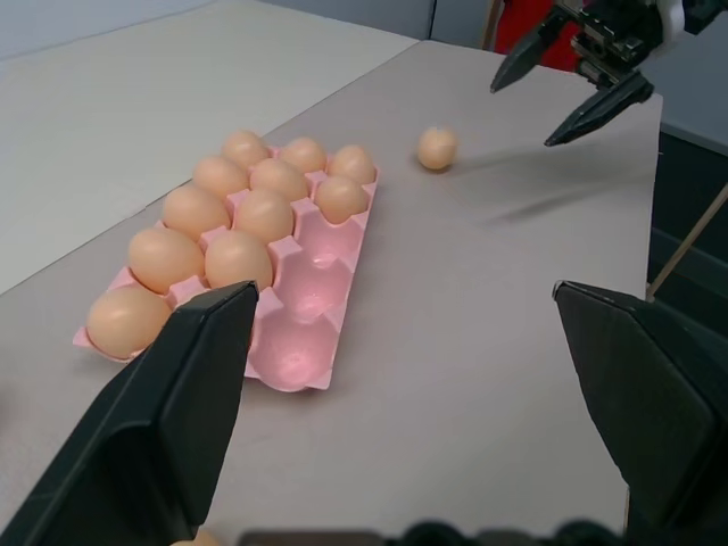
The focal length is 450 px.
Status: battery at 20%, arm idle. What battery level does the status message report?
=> 20%
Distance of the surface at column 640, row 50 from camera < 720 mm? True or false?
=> True.
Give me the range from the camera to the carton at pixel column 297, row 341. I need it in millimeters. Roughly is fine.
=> Roughly 250 mm.
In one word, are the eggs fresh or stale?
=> Unknown
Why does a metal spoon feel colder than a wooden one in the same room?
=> Metal conducts heat away from your hand faster than wood does.
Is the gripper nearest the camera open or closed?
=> The gripper is open, with its two dark jaws spread apart.
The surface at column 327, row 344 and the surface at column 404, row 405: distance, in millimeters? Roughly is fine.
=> Roughly 53 mm.
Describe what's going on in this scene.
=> A pink carton partly filled with light brown eggs sits on a grey table, and one more egg lies on the table outside it. The dark jaws of a gripper frame the view from below, and another robotic gripper reaches in at the top right.
